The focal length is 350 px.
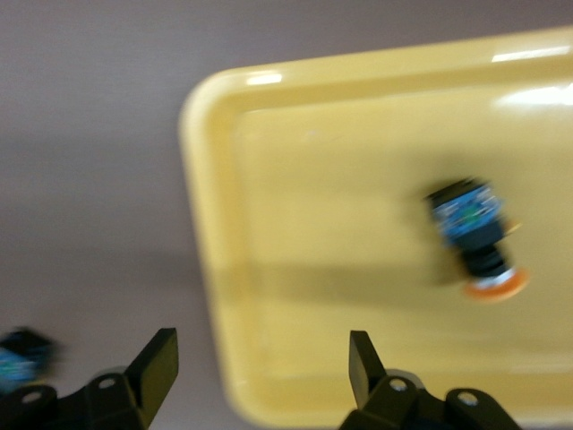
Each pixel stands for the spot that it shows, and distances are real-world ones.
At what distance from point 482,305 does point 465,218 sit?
3.45 inches

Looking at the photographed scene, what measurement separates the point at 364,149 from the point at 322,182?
0.120 feet

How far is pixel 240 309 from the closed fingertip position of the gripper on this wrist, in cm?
8.7

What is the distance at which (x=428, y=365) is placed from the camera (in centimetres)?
27.9

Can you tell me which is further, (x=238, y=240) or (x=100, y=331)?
(x=100, y=331)

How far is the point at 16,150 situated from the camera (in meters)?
0.26

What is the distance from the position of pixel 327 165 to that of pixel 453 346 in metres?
0.18

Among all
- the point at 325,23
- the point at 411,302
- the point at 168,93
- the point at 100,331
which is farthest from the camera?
the point at 100,331

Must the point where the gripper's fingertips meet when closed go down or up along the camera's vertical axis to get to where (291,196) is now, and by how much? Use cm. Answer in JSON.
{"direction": "up", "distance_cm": 7.4}

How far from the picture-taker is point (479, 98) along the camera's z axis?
0.726 ft

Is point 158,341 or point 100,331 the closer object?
point 158,341

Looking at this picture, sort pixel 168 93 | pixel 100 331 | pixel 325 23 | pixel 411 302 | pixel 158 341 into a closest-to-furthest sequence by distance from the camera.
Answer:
pixel 158 341, pixel 325 23, pixel 168 93, pixel 411 302, pixel 100 331

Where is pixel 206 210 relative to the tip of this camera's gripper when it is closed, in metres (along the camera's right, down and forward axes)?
(-0.043, -0.063, 0.062)

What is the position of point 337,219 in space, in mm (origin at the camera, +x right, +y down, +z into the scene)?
(36, 3, 251)

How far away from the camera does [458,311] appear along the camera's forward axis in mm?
264

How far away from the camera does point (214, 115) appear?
21.2cm

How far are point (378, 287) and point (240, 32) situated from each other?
0.668ft

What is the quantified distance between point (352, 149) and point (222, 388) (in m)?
0.23

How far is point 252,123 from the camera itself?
0.24m

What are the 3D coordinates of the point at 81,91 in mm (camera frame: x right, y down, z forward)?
(-146, -88, 242)

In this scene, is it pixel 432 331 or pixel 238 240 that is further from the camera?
pixel 432 331

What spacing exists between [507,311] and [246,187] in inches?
8.56

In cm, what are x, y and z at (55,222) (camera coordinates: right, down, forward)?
(-18.5, 0.5, 27.2)

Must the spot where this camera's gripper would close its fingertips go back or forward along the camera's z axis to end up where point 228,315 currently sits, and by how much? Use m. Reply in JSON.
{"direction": "forward", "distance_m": 0.083}

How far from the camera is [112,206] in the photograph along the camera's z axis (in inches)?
10.40

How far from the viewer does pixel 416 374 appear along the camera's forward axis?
0.28m

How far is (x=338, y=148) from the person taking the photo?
0.24 m
